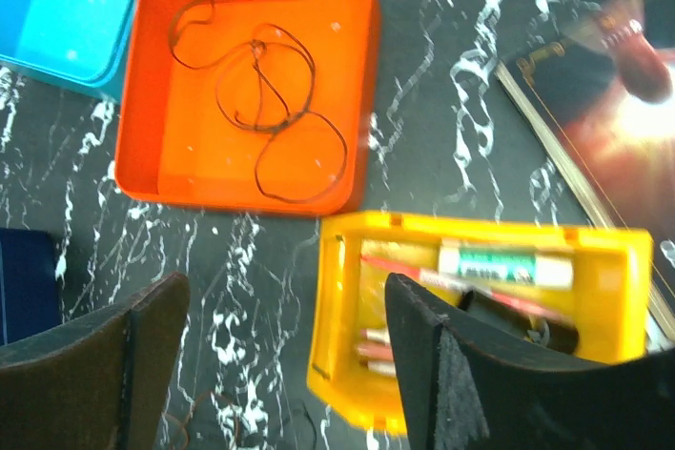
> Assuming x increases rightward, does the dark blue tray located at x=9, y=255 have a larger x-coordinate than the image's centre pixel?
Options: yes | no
no
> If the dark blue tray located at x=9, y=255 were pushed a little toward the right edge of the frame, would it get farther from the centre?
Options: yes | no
no
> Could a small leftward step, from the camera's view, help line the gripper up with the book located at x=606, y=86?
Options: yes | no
no
